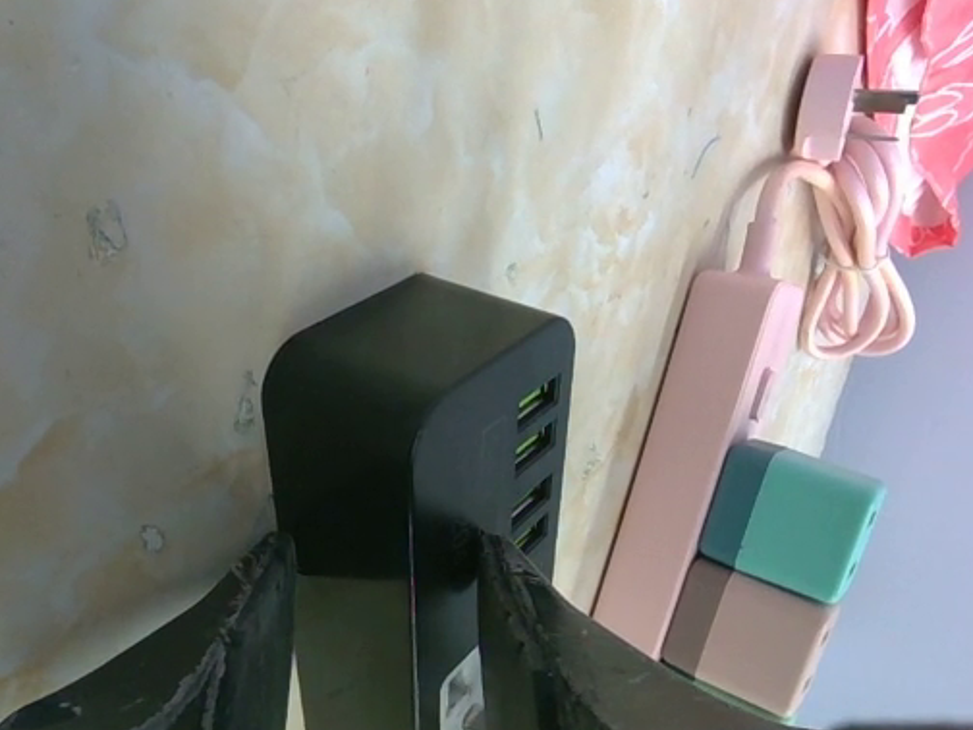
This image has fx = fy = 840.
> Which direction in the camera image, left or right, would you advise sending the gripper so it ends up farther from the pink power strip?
left
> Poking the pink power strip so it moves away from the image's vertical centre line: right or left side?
left
